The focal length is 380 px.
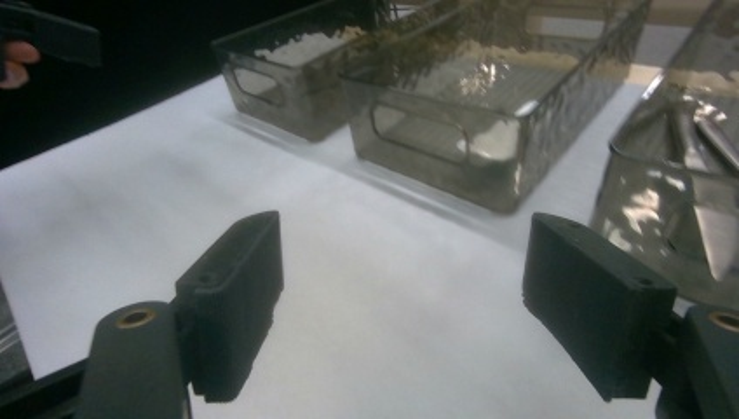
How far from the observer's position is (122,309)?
0.07 metres

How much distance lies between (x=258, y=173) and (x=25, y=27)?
0.18 meters

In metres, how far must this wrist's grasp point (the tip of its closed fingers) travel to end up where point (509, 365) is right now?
0.12

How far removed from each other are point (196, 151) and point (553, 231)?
1.263 feet

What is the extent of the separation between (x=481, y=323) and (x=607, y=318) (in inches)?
5.54

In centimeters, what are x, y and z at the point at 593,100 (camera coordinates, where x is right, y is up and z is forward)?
(18.4, 8.9, 30.8)

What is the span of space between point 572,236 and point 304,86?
29.3cm

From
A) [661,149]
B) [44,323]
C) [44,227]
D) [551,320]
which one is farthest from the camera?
[44,227]

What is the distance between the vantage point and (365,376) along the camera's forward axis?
193 mm

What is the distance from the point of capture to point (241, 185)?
13.17 inches

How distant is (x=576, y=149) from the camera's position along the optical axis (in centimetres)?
30.6

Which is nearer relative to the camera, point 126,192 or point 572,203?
point 572,203

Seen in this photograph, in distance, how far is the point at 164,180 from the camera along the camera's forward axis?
1.177 feet

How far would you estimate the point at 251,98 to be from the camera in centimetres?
40.6

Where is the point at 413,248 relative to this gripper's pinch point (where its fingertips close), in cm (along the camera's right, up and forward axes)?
(2.1, -1.9, 14.0)

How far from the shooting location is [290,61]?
48.5 centimetres

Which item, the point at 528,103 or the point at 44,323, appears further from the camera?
the point at 528,103

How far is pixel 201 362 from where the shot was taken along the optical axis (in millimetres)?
67

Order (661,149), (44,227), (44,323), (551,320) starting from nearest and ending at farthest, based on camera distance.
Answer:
(551,320) < (44,323) < (661,149) < (44,227)

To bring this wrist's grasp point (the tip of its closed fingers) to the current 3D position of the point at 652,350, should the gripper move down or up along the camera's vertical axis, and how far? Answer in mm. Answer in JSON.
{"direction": "down", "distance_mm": 19}

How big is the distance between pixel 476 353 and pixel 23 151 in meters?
0.58

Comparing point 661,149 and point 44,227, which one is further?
point 44,227

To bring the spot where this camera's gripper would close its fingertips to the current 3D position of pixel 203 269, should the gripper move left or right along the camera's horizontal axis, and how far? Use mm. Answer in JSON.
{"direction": "left", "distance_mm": 40}

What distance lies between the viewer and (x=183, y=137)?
42.0 cm

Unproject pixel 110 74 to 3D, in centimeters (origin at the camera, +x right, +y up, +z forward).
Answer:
(-36.5, 19.1, 53.1)

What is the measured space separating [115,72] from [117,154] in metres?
0.20

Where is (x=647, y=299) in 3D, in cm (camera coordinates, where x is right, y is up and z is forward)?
(4.8, -1.6, 6.5)
